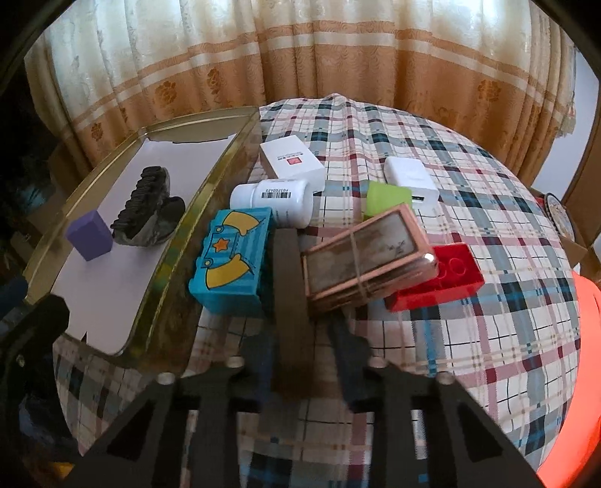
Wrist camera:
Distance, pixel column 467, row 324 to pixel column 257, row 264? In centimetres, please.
Best guess: 13.3 cm.
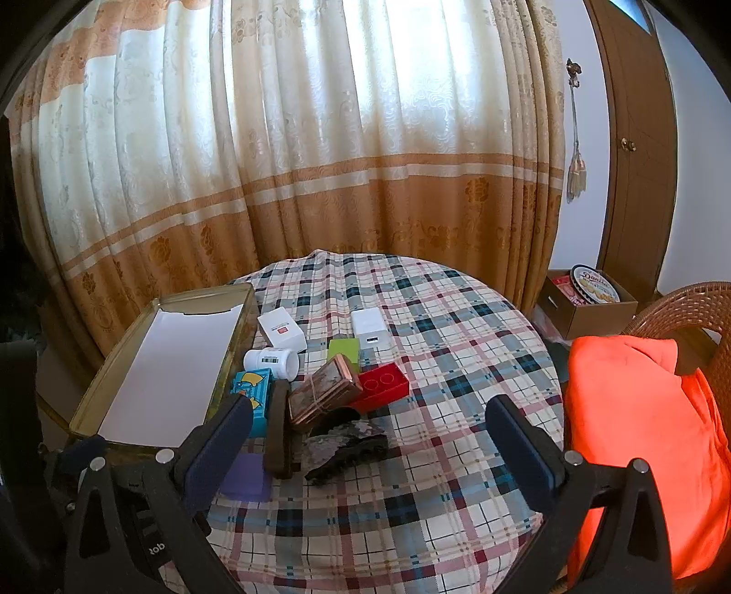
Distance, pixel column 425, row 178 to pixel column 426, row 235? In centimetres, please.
Best guess: 17.1 cm.
